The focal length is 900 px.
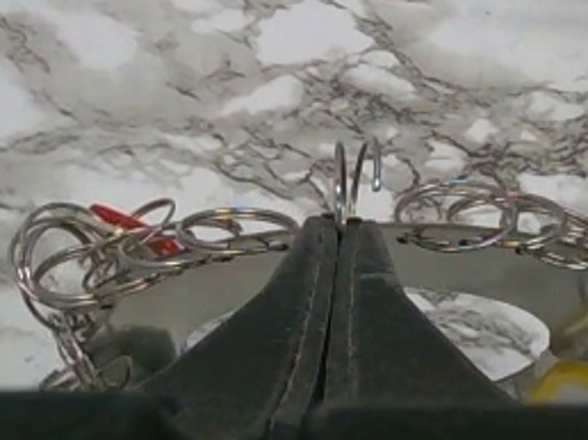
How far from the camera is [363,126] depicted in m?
0.422

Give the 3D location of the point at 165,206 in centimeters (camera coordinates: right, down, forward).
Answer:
(-5.6, -0.7, 40.0)

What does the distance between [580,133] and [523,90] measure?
0.035 m

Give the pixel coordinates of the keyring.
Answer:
(347, 181)

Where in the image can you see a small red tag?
(133, 224)

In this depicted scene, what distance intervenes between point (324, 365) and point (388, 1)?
391 mm

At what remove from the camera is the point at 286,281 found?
0.115 meters

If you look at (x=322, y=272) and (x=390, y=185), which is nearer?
(x=322, y=272)

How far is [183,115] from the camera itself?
0.421 metres

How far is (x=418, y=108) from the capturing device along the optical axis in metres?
0.427

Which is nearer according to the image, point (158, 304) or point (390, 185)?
point (158, 304)

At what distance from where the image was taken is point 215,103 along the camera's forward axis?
0.424 metres

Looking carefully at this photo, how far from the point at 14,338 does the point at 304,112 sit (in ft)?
0.523

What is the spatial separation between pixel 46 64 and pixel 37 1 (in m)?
0.039

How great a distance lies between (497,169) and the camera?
16.31 inches

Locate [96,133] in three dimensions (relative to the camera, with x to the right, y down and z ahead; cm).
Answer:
(-8.9, -4.0, 41.4)

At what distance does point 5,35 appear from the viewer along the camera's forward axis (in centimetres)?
43.6

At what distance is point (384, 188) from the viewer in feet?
1.337

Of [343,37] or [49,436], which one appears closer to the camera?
[49,436]
